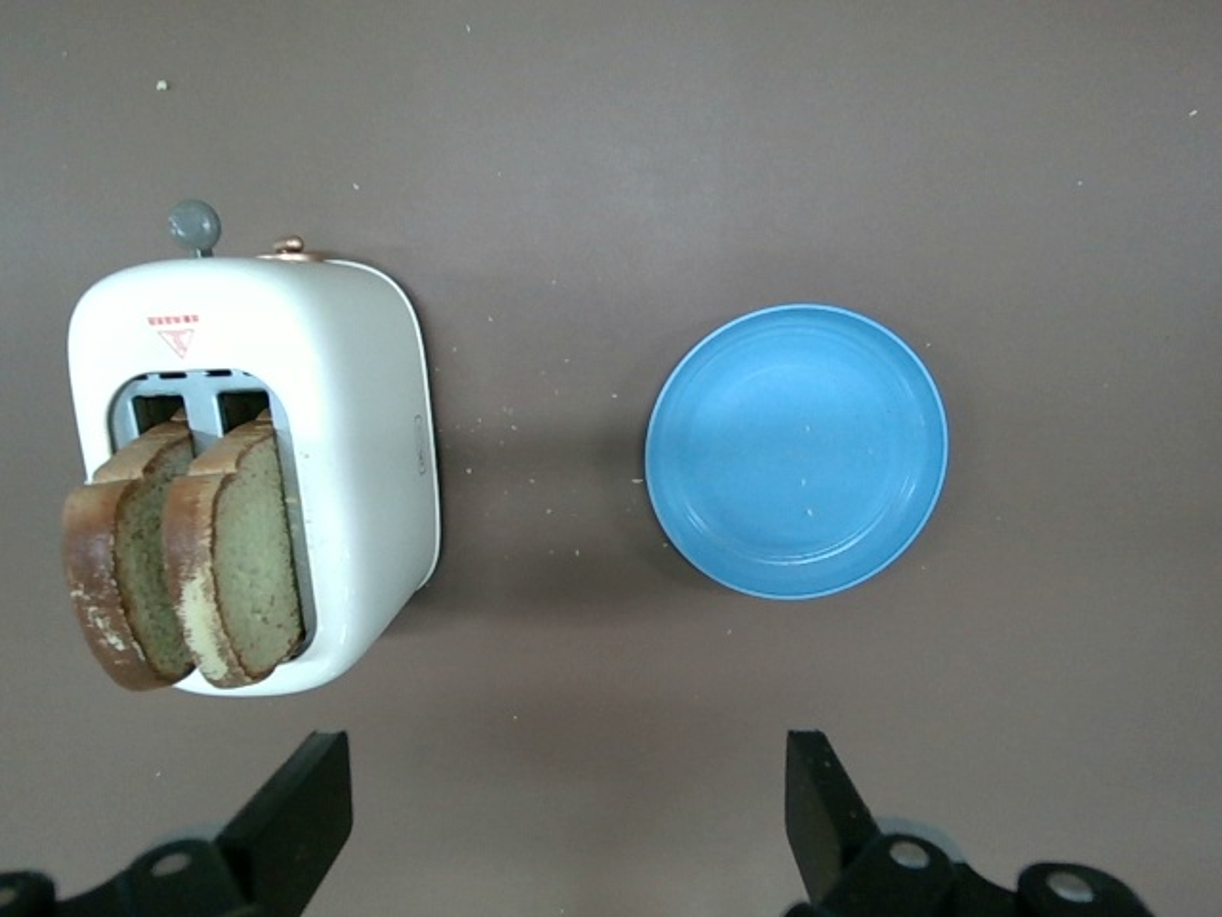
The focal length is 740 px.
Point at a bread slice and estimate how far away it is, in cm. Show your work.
Location: (111, 514)
Endpoints: (126, 446), (126, 686)
Size in pixels = 686 - 446 = 240 px
True size: about 10.3 cm
Distance from the camera = focal length * true size / size in pixels = 740 * 10.3 / 240 = 31.8 cm
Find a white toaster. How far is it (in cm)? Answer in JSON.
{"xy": [312, 339], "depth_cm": 34.1}
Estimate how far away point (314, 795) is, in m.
0.133
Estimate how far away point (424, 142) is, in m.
0.466
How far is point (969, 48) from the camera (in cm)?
44.7
